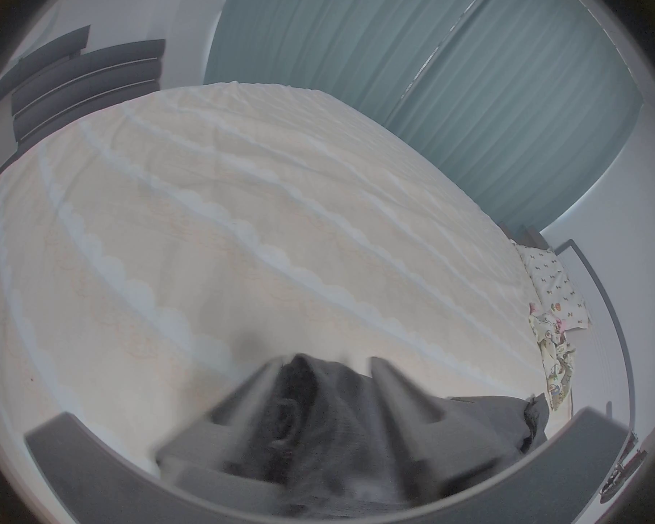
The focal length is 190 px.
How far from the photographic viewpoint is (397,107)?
1010mm

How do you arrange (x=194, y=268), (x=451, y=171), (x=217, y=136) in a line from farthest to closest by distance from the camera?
(x=451, y=171) > (x=217, y=136) > (x=194, y=268)

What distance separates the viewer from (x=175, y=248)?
0.103 metres

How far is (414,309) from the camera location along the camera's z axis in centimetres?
17.7

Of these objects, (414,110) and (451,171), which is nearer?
(414,110)

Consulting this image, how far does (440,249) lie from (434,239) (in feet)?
0.060

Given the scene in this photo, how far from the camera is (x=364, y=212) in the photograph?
0.732ft

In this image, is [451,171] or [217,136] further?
[451,171]

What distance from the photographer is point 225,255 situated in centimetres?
11.8

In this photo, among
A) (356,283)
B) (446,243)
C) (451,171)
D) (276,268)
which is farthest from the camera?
(451,171)

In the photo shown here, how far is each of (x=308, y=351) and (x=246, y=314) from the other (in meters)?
0.045

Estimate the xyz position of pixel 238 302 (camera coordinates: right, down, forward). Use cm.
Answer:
(-5.5, 2.5, 10.8)

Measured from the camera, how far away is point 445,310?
0.200 metres

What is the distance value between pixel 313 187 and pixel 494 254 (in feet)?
2.131

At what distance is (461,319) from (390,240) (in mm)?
142

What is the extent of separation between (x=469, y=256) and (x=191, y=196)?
457mm

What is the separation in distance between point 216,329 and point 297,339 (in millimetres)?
49

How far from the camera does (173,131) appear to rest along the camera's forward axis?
0.568ft

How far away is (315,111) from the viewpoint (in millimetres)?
469

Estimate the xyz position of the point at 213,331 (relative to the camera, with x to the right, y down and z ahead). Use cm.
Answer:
(-6.4, 3.9, 9.2)

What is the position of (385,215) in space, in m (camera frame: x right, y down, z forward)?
(0.078, -0.062, 0.243)

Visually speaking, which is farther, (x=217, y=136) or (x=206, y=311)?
(x=217, y=136)

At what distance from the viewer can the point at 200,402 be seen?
6.9 cm
